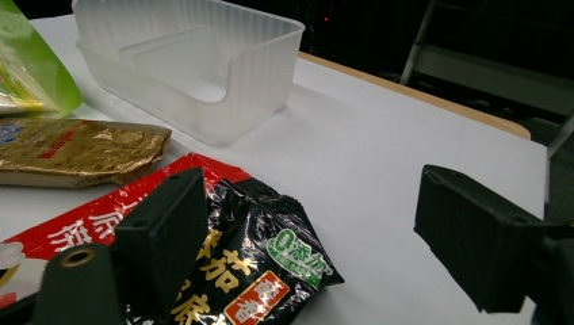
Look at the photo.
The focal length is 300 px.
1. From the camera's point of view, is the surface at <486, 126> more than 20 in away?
nope
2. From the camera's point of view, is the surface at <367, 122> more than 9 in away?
yep
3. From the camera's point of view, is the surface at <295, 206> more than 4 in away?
yep
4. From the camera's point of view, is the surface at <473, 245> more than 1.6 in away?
yep
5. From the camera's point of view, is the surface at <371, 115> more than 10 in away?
yep
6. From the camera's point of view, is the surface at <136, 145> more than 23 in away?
nope
